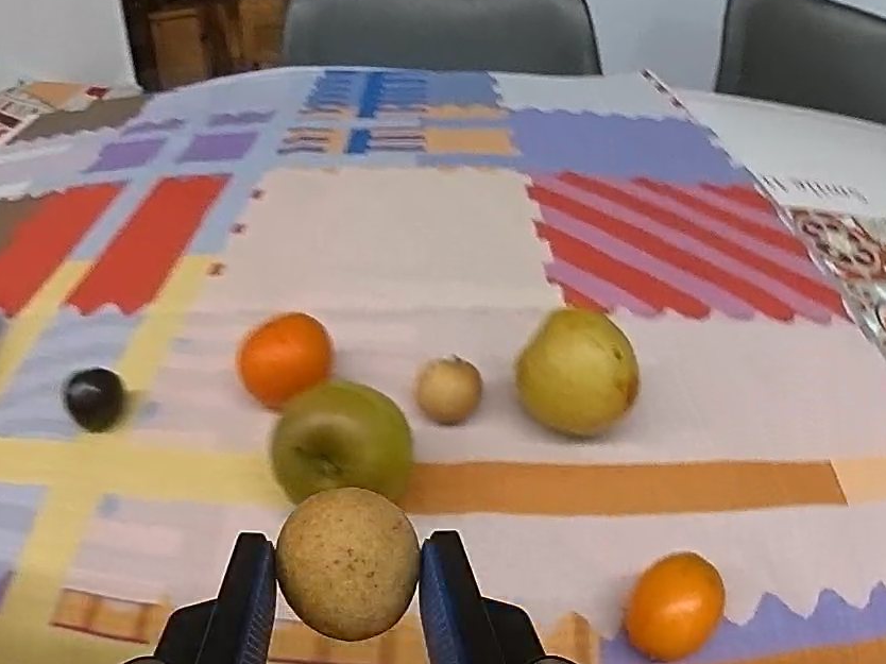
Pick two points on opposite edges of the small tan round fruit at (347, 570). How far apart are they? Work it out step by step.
Actual span ≈ 2.8 cm
Edges: (347, 487), (347, 641)
Span in the image = 641 - 487 = 154 px
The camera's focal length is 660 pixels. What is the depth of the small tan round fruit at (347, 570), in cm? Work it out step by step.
Distance = focal length × actual span / span in the image = 660 × 2.8 / 154 = 12.0 cm
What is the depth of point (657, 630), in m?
0.17
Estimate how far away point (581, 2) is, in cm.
64.2
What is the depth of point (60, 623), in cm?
20.5
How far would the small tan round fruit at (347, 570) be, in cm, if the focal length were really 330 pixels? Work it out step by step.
Distance = focal length × actual span / span in the image = 330 × 2.8 / 154 = 6.0 cm
